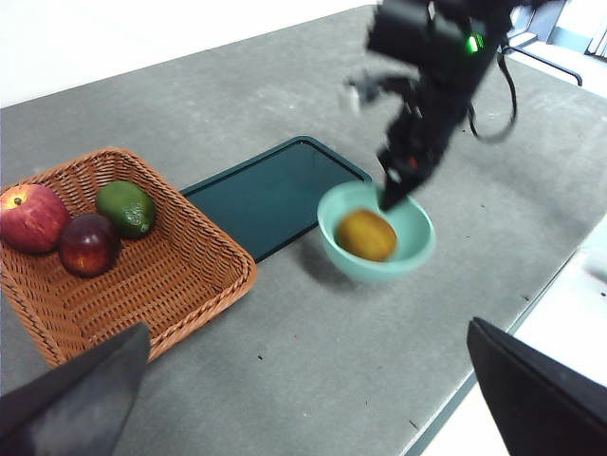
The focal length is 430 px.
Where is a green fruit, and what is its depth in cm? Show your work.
Location: (126, 208)
Edges: (107, 184), (148, 231)
Size in pixels = sqrt((148 - 107)**2 + (231 - 184)**2) = 62 px
Actual size ~ 7.5 cm
Distance from the camera = focal length * actual size / size in pixels = 430 * 7.5 / 62 = 52.0 cm
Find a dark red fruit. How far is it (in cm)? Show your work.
Location: (88, 245)
Edges: (74, 218), (102, 273)
Size in pixels = sqrt((102 - 74)**2 + (273 - 218)**2) = 62 px
Actual size ~ 6.4 cm
Distance from the camera = focal length * actual size / size in pixels = 430 * 6.4 / 62 = 44.4 cm
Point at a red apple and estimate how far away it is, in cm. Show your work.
Location: (33, 216)
Edges: (35, 184), (35, 254)
Size in pixels = 254 - 184 = 70 px
Actual size ~ 7.5 cm
Distance from the camera = focal length * actual size / size in pixels = 430 * 7.5 / 70 = 46.1 cm
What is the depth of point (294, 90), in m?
0.82
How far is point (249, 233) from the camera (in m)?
0.55
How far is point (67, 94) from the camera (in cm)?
75.2
